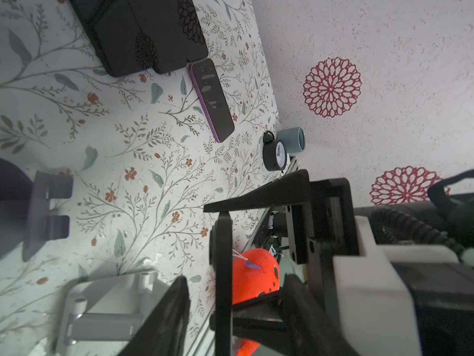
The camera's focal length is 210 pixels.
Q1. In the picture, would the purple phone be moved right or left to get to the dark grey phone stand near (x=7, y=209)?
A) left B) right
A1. A

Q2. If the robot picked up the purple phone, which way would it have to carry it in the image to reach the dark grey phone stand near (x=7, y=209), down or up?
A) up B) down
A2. B

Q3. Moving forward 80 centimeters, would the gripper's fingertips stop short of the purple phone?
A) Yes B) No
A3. B

